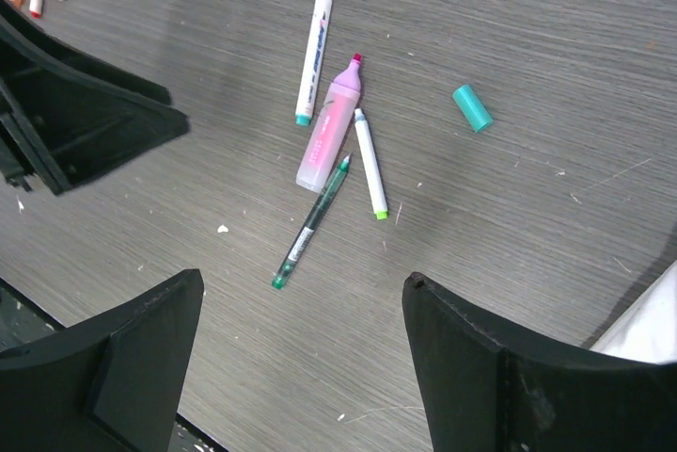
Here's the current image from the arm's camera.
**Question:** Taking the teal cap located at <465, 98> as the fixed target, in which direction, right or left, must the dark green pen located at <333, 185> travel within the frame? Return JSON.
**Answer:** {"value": "right"}

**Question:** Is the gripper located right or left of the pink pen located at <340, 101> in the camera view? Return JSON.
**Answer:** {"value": "left"}

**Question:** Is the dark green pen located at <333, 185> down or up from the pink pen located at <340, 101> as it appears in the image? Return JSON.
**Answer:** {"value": "down"}

